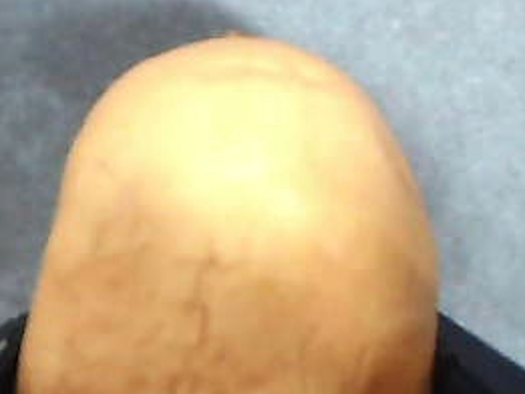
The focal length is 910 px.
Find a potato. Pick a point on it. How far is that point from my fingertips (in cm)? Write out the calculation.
Where the fingertips would meet: pixel (224, 343), depth ~ 13.3 cm
Potato: pixel (230, 340), depth ~ 9.6 cm
Forward = object depth - fingertip depth = 9.6 - 13.3 = -3.7 cm
Right of the fingertips ~ 0.1 cm
Down from the fingertips ~ -0.8 cm
Total distance = sqrt(forward**2 + right**2 + down**2) = sqrt((-3.7)**2 + 0.1**2 + (-0.8)**2) = 3.8 cm
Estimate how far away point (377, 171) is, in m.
0.11
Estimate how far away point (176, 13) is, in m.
0.18
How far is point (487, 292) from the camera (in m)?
0.17
